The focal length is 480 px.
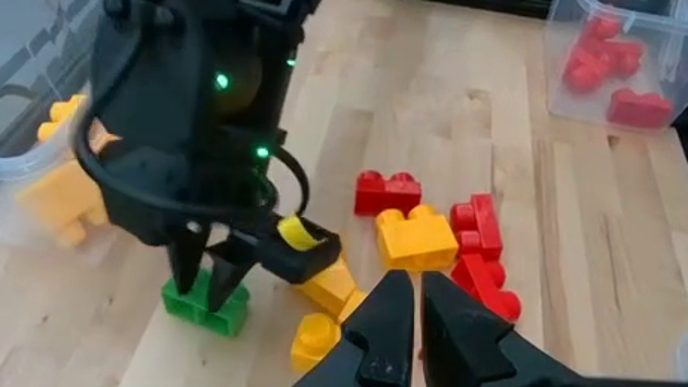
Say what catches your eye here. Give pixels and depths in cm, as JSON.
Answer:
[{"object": "green block", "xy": [198, 302], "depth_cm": 37.0}]

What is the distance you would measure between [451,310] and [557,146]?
540 mm

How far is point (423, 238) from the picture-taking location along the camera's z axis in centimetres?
41.8

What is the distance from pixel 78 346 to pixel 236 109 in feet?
0.850

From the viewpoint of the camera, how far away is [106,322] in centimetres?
39.6

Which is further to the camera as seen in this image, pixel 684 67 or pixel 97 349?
pixel 684 67

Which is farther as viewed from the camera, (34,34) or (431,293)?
(34,34)

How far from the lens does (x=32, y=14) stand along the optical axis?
0.503 m

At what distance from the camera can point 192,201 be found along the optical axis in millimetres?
261

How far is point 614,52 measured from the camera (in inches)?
20.41

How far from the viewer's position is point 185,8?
0.696 ft

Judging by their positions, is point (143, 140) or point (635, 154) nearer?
point (143, 140)

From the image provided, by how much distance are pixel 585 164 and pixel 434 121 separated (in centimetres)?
18.1

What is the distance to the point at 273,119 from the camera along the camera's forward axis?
0.306 m

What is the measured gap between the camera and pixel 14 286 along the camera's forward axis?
1.357 feet

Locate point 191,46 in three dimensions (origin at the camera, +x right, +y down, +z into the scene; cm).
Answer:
(-6.6, -6.4, 21.4)

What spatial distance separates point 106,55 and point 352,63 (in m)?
0.453

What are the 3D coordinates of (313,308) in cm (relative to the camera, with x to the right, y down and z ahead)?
(-2.6, 10.0, 41.3)
